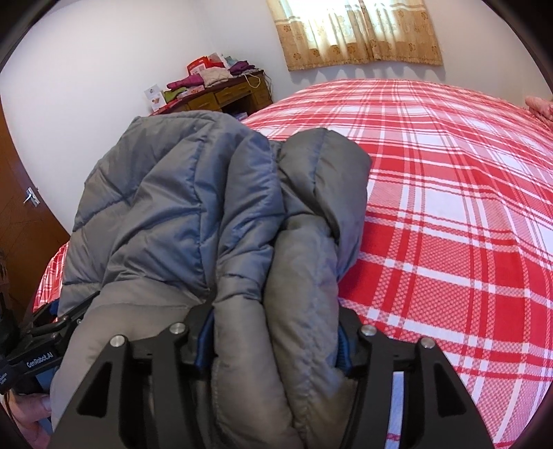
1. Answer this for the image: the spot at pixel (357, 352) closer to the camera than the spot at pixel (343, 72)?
Yes
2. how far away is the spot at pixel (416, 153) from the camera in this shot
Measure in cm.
21.5 centimeters
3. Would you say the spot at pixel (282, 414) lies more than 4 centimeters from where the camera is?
Yes
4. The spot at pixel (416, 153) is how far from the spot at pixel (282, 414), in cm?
29.8 centimeters
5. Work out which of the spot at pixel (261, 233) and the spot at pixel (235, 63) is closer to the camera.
The spot at pixel (261, 233)
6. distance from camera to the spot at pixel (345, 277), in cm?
14.3 centimeters
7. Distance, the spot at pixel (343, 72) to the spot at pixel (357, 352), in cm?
220.9 centimeters
